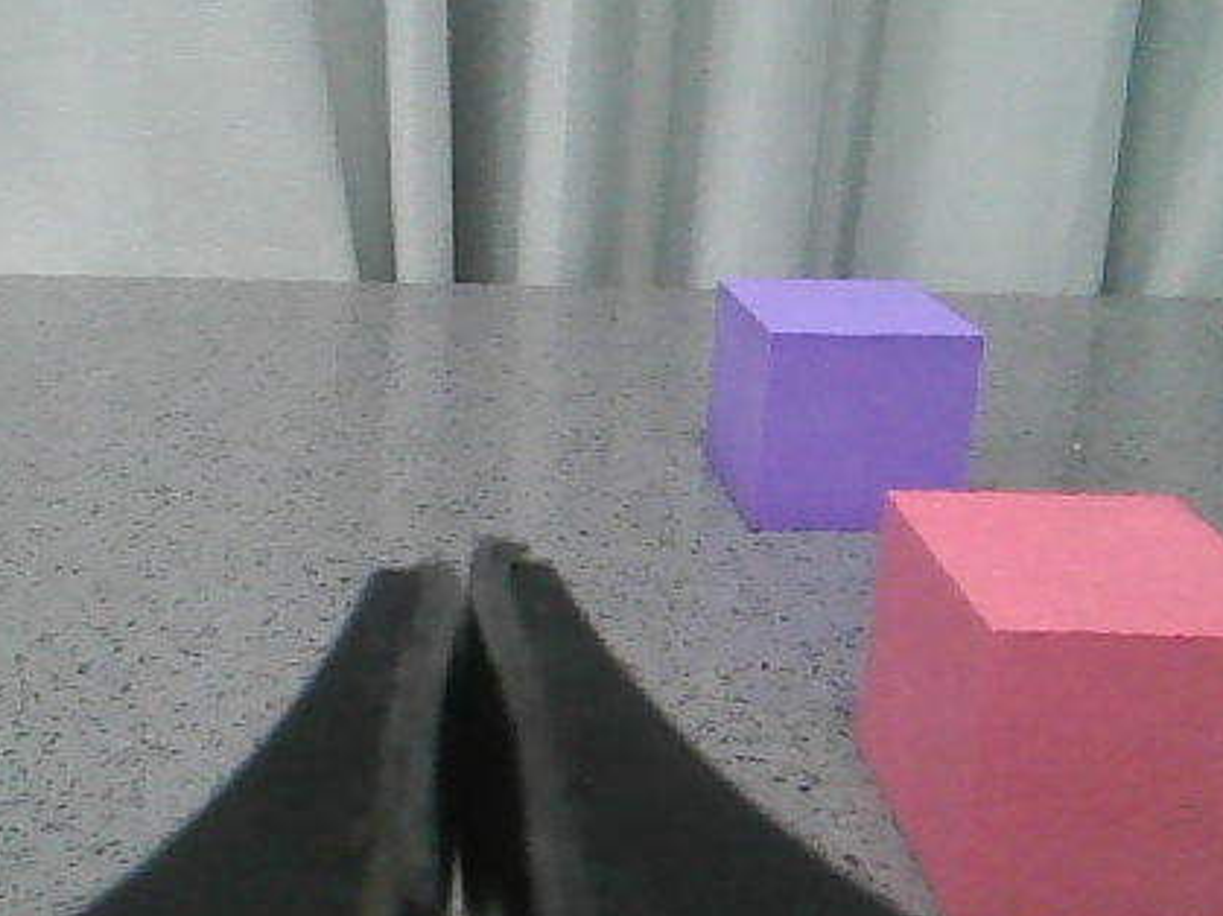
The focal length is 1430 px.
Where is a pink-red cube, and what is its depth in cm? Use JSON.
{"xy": [1093, 713], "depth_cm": 24.1}
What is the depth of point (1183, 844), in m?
0.248
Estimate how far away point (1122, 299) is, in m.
0.680
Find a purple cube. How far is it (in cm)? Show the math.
Location: (847, 377)
Opposite edges: (710, 405), (976, 405)
Span in the image = 976 − 710 = 266 px
Actual span ≈ 8.1 cm
Distance = focal length × actual span / span in the image = 1430 × 8.1 / 266 = 43.5 cm
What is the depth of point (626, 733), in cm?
8.8
